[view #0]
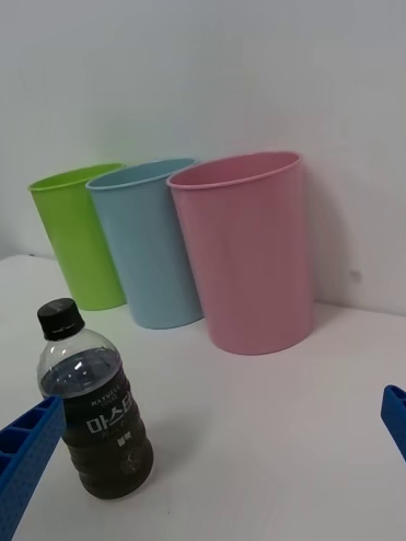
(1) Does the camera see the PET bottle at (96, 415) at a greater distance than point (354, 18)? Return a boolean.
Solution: false
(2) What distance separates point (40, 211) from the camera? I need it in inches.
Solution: 27.3 inches
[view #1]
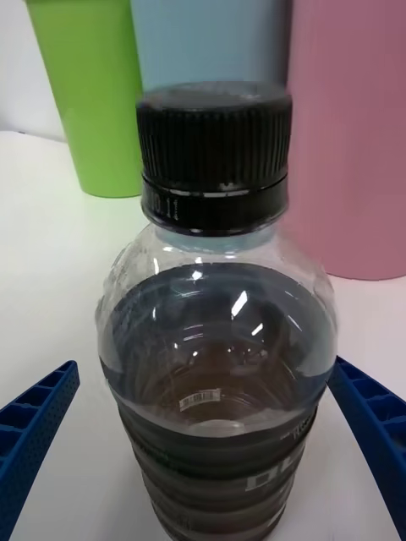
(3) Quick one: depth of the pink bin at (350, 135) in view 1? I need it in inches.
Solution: 9.0 inches
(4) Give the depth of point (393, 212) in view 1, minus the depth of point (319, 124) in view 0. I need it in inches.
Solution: -10.6 inches
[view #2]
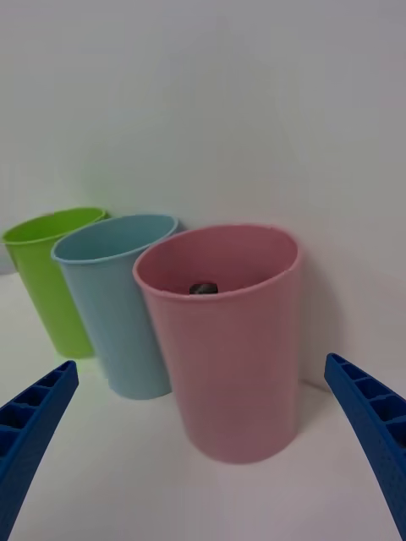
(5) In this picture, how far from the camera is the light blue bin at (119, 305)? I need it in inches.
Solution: 15.2 inches
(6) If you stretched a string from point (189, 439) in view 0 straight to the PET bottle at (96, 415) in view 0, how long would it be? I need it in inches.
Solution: 4.9 inches
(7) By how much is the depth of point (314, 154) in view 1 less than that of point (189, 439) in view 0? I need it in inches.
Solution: 6.9 inches
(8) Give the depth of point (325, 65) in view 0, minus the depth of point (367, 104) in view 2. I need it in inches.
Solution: 8.4 inches
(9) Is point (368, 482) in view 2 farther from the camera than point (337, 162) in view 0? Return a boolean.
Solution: false
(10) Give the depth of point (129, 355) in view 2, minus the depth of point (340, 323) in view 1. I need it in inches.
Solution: 6.6 inches
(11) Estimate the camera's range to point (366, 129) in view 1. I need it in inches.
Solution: 8.7 inches
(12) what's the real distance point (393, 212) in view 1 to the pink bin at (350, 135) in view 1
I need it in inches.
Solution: 2.7 inches
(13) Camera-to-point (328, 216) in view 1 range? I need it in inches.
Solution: 10.6 inches
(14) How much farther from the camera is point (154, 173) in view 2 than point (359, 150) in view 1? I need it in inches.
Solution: 9.0 inches
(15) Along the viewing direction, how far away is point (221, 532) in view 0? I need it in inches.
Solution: 13.0 inches
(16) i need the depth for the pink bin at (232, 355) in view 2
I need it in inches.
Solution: 11.4 inches
